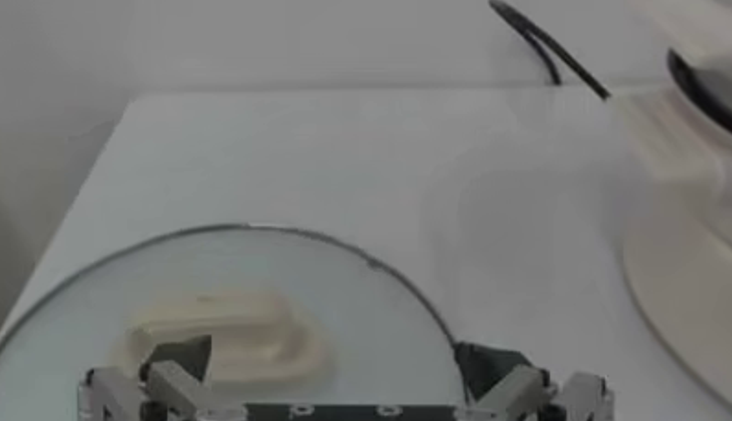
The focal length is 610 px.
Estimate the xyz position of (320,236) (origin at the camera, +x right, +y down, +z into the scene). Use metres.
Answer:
(-0.034, 0.019, 0.444)

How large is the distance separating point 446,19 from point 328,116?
0.152 meters

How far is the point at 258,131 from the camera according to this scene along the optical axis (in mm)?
571

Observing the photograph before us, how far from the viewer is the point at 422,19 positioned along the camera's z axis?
0.607m

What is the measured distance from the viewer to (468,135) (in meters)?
0.576

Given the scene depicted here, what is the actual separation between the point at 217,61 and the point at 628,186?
400mm

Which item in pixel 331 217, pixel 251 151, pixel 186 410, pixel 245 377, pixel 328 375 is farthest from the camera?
pixel 251 151

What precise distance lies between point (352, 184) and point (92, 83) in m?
0.311

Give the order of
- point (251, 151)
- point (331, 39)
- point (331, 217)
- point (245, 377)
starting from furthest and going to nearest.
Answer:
1. point (331, 39)
2. point (251, 151)
3. point (331, 217)
4. point (245, 377)

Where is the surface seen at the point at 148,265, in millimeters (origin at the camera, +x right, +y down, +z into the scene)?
(-155, 39, 415)

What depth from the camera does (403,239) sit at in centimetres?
45.7

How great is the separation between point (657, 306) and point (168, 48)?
48.5cm

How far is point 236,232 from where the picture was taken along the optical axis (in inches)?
17.44

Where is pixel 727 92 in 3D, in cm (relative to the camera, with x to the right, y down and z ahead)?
(17.4, -5.7, 31.1)

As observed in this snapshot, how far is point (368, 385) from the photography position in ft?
1.146

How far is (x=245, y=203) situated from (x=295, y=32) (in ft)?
0.693

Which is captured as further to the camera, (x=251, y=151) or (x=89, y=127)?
(x=89, y=127)

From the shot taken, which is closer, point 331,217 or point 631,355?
point 631,355

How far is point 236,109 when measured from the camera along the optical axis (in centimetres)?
60.2

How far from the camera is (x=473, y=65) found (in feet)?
2.110

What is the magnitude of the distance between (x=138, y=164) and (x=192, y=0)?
174 millimetres

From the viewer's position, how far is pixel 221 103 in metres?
0.611

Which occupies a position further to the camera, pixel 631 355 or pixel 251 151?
pixel 251 151
